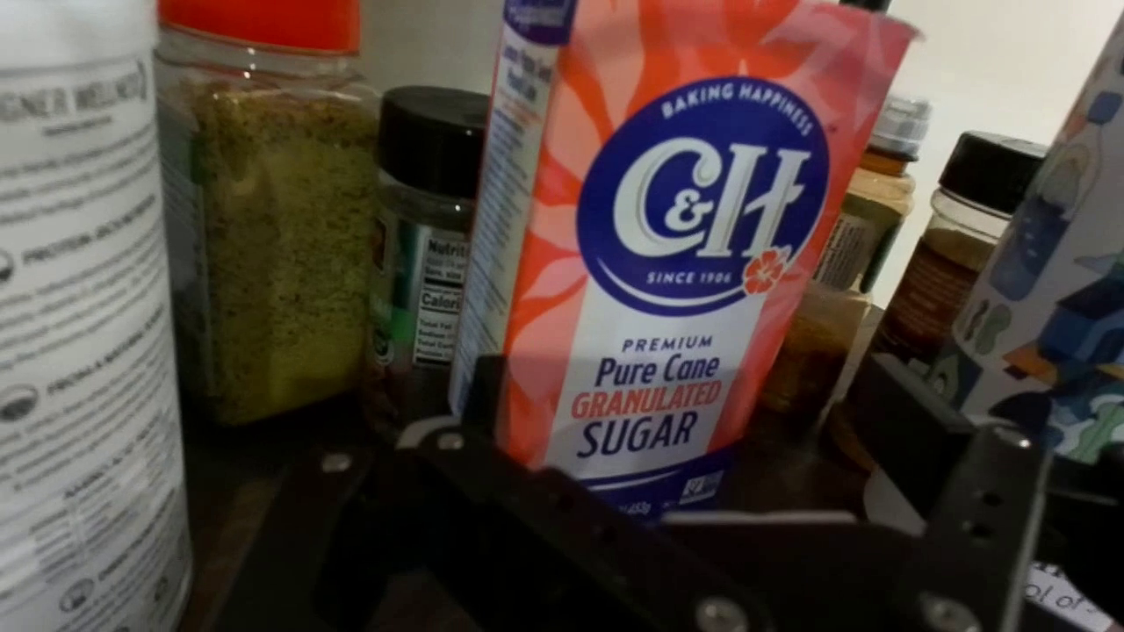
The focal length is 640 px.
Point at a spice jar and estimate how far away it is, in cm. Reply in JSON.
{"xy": [435, 117], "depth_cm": 17.9}
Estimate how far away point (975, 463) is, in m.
0.105
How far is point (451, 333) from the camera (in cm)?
20.7
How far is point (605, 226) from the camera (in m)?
0.152
